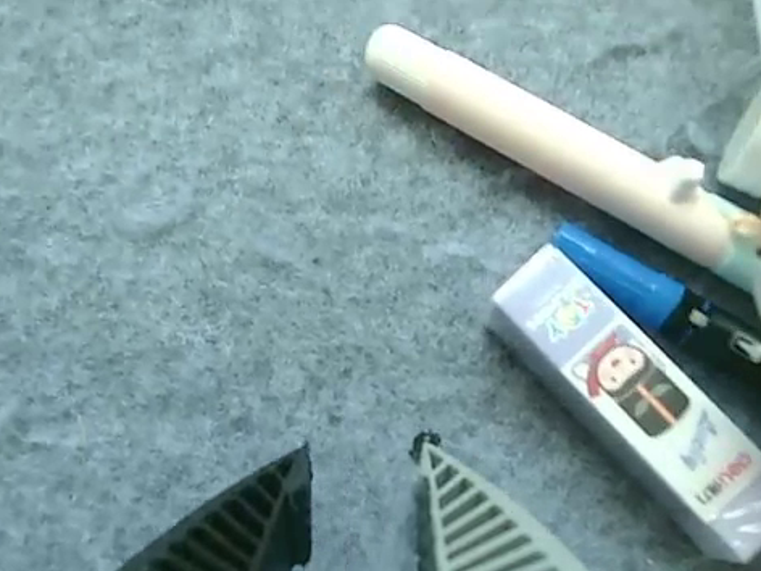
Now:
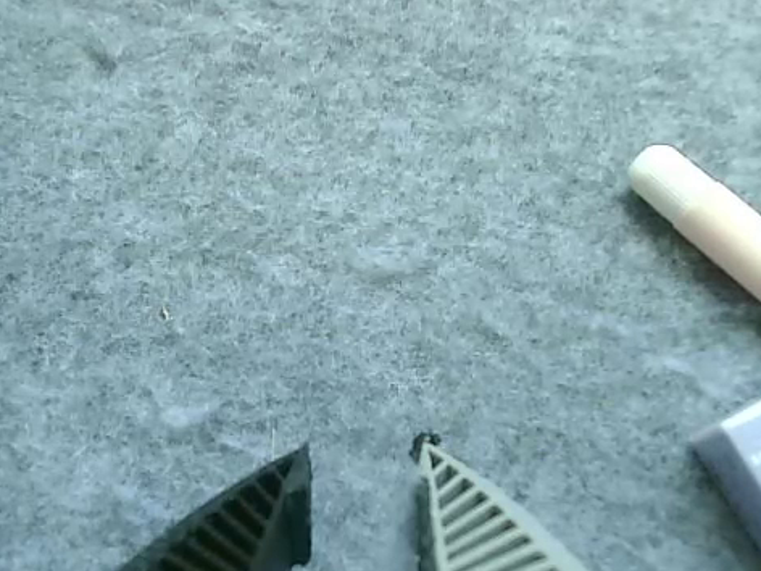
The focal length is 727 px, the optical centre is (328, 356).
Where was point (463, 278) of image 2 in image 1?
[233, 213]
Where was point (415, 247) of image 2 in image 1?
[179, 193]
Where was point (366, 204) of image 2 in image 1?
[121, 161]
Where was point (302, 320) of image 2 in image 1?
[83, 297]
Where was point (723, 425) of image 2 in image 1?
[496, 296]
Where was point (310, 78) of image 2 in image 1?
[34, 42]
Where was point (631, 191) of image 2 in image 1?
[376, 82]
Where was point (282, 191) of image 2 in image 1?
[34, 168]
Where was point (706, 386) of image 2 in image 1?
[489, 262]
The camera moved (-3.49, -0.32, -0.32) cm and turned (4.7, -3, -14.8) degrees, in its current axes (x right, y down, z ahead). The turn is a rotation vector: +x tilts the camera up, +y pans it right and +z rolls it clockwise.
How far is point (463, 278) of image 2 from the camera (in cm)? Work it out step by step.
In image 1: (233, 213)
Lens distortion: small
Without the rotation = (233, 213) rotated by (-4.7, 3, 14.8) degrees = (303, 260)
Disparity in x = 303 - 463 = -160 px
Pixels from centre = 303 - 328 = -25 px
Depth = (focal length * move right - pixels from centre * move ahead) / disparity = (727 * (-3.49) - (-25) * (-0.32)) / (-160) = (-2537.23 - 8) / (-160) = -2545.23 / (-160) = 15.9 cm
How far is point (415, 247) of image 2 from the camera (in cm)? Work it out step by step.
In image 1: (179, 193)
Lens distortion: small
Without the rotation = (179, 193) rotated by (-4.7, 3, 14.8) degrees = (258, 228)
Disparity in x = 258 - 415 = -157 px
Pixels from centre = 258 - 328 = -70 px
Depth = (focal length * move right - pixels from centre * move ahead) / disparity = (727 * (-3.49) - (-70) * (-0.32)) / (-157) = (-2537.23 - 22.4) / (-157) = -2559.63 / (-157) = 16.3 cm
